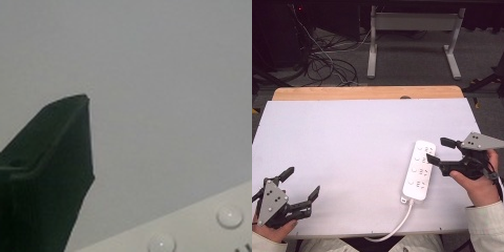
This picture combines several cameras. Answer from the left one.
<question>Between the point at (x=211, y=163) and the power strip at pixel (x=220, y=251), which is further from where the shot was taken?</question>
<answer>The point at (x=211, y=163)</answer>
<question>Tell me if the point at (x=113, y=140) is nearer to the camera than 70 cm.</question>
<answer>Yes</answer>
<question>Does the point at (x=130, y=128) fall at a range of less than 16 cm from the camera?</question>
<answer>No</answer>
